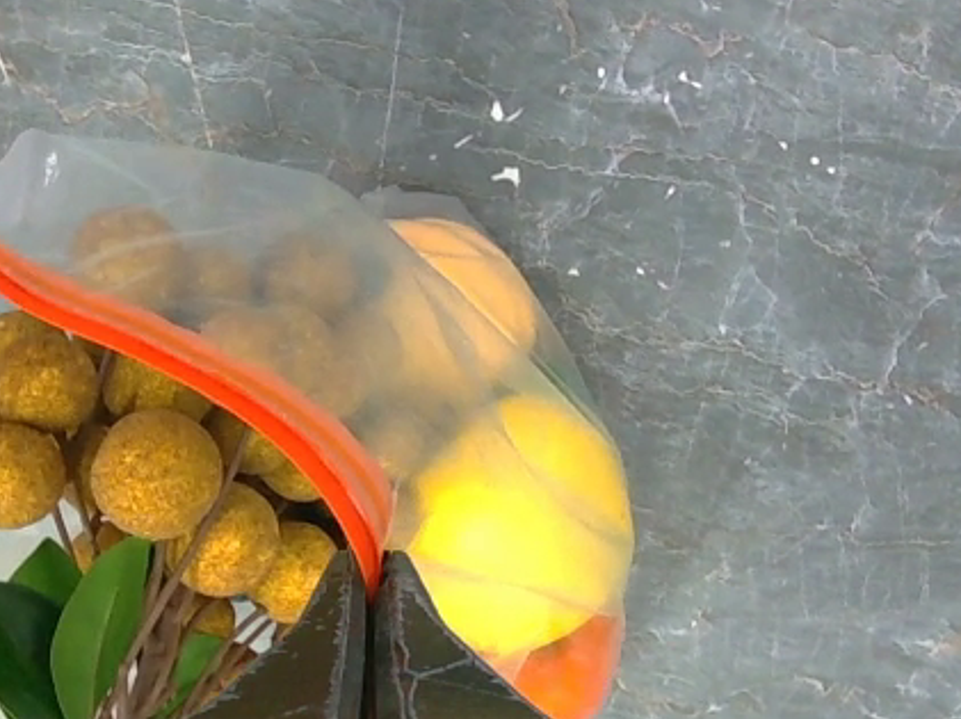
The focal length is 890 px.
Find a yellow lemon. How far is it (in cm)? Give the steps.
Pixel: (517, 548)
Opposite edges: (472, 426), (576, 627)
Apparent size = √((576 − 472)² + (627 − 426)²) = 226 px
True size ≈ 7.1 cm
Distance from the camera = focal length × true size ÷ apparent size = 890 × 7.1 ÷ 226 = 28.0 cm
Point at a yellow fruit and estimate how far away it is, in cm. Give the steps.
Pixel: (158, 464)
Opposite edges: (124, 530), (187, 419)
Apparent size = √((187 − 124)² + (530 − 419)²) = 128 px
True size ≈ 2.6 cm
Distance from the camera = focal length × true size ÷ apparent size = 890 × 2.6 ÷ 128 = 18.1 cm
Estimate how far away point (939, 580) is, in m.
0.368
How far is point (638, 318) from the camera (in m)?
0.360
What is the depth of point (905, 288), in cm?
35.0
